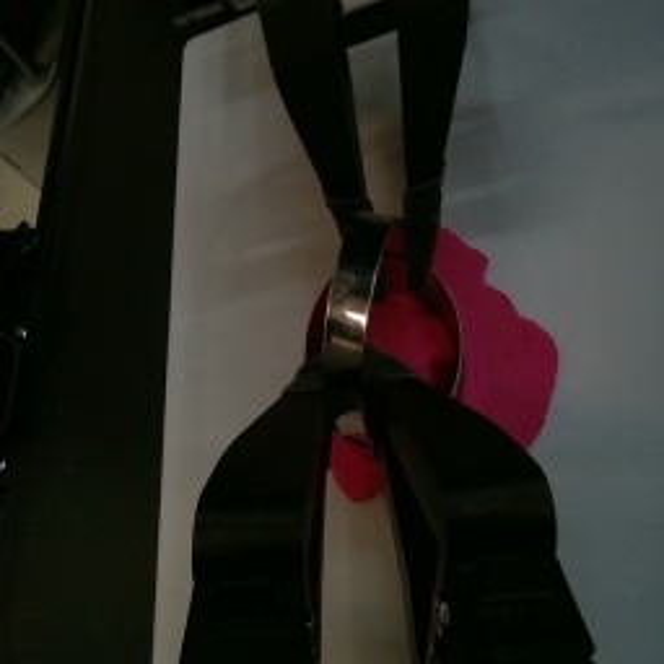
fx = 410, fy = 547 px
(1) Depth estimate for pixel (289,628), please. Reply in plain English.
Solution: The camera is separated from pixel (289,628) by 6.5 centimetres.
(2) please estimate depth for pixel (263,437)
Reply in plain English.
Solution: Looking through the camera, pixel (263,437) is about 9.3 centimetres away.
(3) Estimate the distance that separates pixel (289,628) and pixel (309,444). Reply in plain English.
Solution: A string stretched from pixel (289,628) to pixel (309,444) would measure 3.0 centimetres.
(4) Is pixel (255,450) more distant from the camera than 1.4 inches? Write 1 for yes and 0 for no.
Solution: 1
